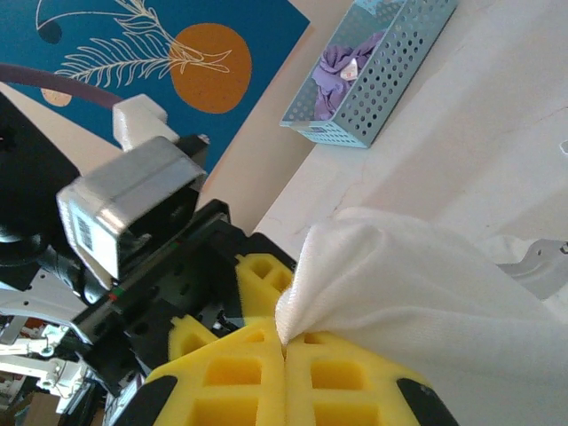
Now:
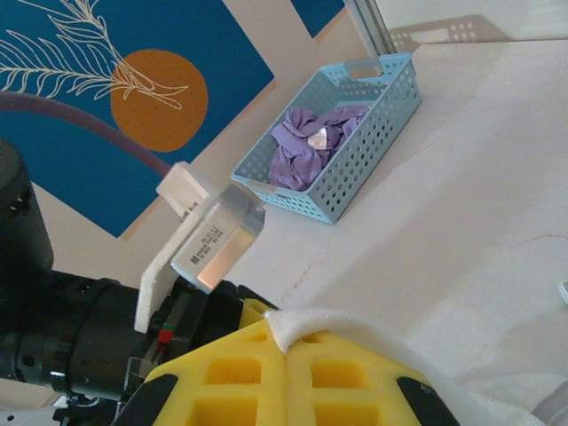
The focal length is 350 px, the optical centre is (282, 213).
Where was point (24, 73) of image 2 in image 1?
[107, 69]
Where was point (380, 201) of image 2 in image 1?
[410, 116]
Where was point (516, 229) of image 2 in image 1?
[534, 110]
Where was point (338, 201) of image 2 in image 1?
[369, 124]
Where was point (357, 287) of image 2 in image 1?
[384, 198]
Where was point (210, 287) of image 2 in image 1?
moved
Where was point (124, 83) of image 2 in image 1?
[179, 60]
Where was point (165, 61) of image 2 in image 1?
[208, 32]
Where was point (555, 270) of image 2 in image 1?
[567, 140]
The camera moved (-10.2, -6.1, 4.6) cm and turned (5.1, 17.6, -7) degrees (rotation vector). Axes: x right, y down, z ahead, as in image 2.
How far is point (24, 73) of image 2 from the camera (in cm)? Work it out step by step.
Same point in image 1: (107, 69)
Lens distortion: small
Corrected for the turn = (107, 69) rotated by (-5.1, -17.6, 7) degrees = (-23, 45)
Parallax in x = -23 − 24 = -47 px
Pixels from centre = -23 − 282 = -305 px
Depth = (focal length × move right − pixels from centre × move ahead) ÷ parallax = (350 × (-10.2) − (-305) × 4.6) ÷ (-47) = (-3570 − (-1403)) ÷ (-47) = -2167 ÷ (-47) = 46.1 cm
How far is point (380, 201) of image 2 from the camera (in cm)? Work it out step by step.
Same point in image 1: (410, 116)
Lens distortion: small
Corrected for the turn = (410, 116) rotated by (-5.1, -17.6, 7) degrees = (304, 163)
Parallax in x = 304 − 380 = -76 px
Pixels from centre = 304 − 282 = 22 px
Depth = (focal length × move right − pixels from centre × move ahead) ÷ parallax = (350 × (-10.2) − 22 × 4.6) ÷ (-76) = (-3570 − 101.2) ÷ (-76) = -3671.2 ÷ (-76) = 48.3 cm
